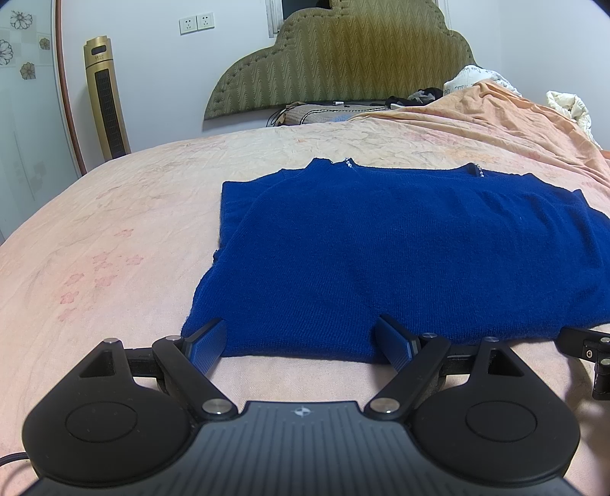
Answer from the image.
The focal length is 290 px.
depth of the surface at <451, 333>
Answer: roughly 13.4 cm
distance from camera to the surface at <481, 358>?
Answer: roughly 7.4 cm
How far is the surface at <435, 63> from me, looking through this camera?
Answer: roughly 135.6 cm
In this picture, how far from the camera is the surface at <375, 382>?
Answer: roughly 12.6 cm
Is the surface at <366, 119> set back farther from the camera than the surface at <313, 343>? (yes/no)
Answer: yes
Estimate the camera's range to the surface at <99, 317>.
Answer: roughly 16.4 cm
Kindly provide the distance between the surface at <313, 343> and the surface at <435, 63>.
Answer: roughly 193.8 cm
